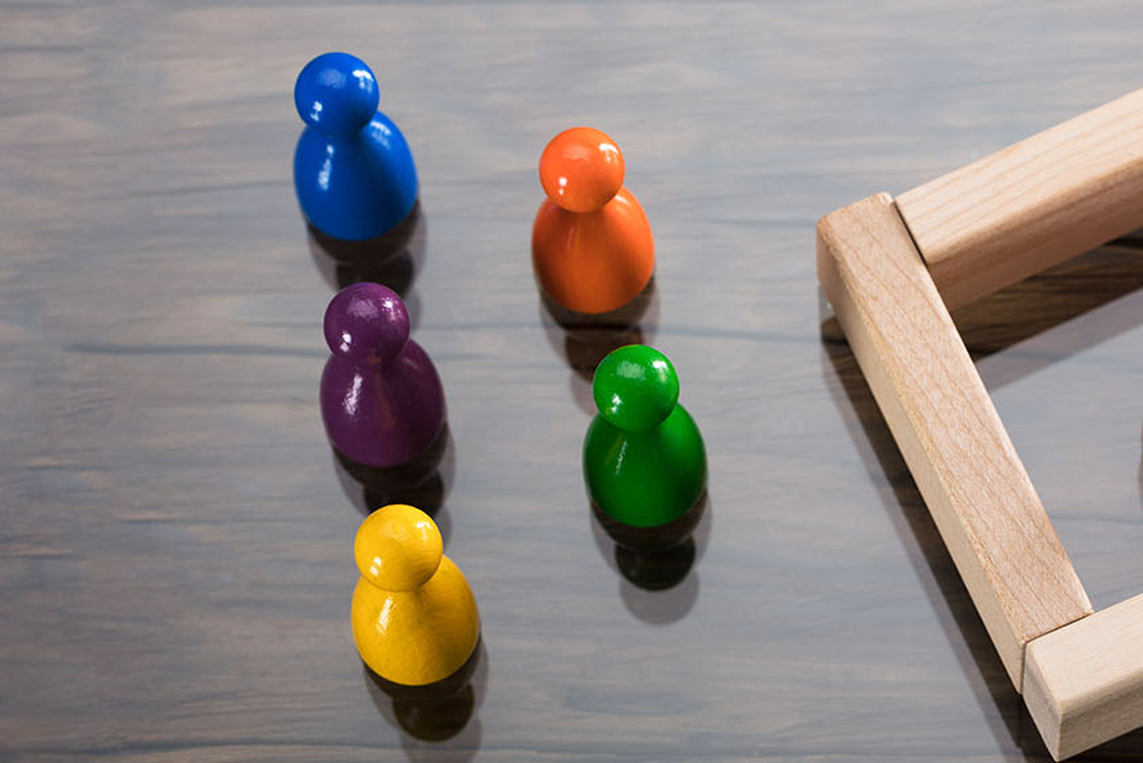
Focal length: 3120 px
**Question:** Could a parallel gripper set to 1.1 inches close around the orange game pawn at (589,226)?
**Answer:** Yes.

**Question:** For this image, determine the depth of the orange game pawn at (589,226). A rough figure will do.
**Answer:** 16 inches.

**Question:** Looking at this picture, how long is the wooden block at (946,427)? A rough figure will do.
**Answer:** 2 inches.

